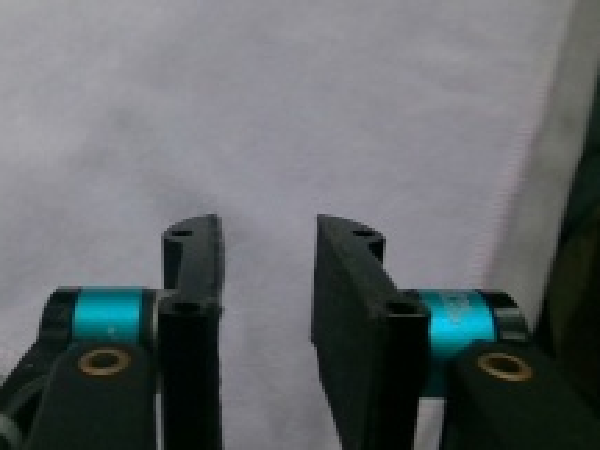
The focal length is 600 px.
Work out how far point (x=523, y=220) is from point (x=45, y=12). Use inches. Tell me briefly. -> Straight line: 8.0 in.
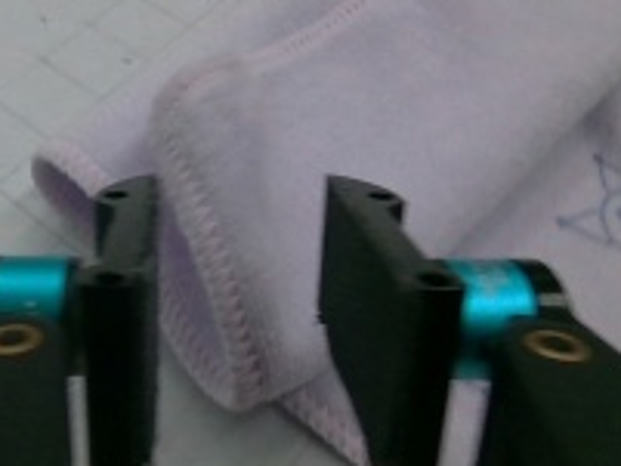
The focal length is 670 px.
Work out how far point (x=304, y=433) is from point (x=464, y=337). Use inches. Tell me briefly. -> Straight line: 2.4 in.
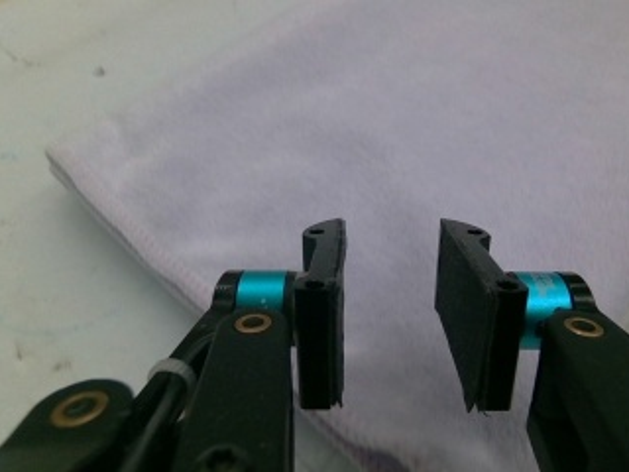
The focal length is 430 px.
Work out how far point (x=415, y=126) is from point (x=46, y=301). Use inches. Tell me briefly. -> Straight line: 5.9 in.
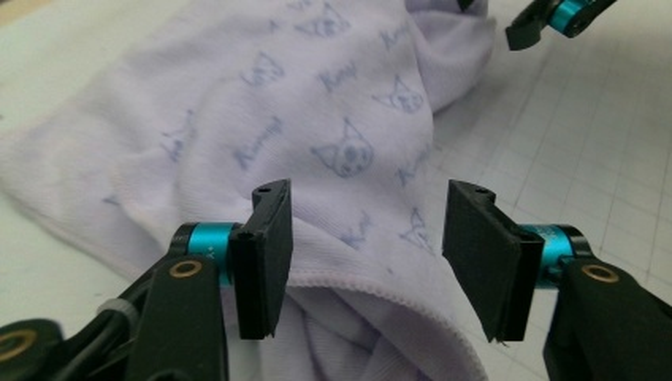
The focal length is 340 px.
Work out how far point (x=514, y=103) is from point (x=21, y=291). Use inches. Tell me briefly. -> Straight line: 12.4 in.
